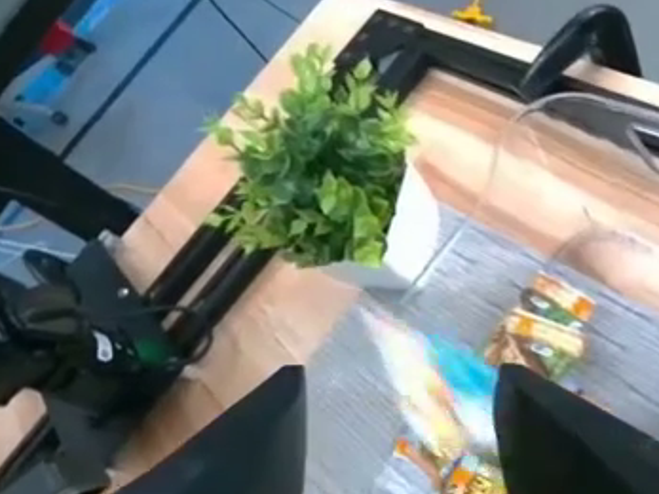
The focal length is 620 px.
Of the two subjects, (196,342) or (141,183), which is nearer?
(196,342)

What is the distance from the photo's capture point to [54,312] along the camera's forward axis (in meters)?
0.432

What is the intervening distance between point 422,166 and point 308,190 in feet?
0.476

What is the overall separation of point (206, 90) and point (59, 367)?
213.2cm

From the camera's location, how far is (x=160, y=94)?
2.622 meters

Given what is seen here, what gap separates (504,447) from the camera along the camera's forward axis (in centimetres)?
9.5

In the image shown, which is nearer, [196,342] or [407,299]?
[407,299]

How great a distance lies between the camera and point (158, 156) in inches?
93.58

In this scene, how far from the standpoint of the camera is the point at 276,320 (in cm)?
48.7

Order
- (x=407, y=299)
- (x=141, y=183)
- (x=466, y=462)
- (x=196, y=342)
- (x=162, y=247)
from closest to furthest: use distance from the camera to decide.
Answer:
(x=466, y=462) < (x=407, y=299) < (x=196, y=342) < (x=162, y=247) < (x=141, y=183)

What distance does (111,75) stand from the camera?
292.3 centimetres

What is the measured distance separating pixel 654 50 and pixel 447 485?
149.9 cm

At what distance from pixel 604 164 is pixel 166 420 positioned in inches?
14.99

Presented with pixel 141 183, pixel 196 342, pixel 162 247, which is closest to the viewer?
pixel 196 342

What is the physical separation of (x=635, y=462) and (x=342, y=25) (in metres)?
0.593

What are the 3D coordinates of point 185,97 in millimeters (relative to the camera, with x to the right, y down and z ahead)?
(-570, -585, 2487)

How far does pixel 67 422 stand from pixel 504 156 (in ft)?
1.307

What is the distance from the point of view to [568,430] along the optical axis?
0.075m

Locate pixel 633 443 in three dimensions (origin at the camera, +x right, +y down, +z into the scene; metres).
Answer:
(0.037, 0.024, 0.072)

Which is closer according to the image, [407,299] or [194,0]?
[407,299]

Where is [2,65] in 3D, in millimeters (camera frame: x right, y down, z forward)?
(-385, -213, 744)

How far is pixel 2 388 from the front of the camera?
1.314 ft

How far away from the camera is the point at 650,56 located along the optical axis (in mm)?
1507
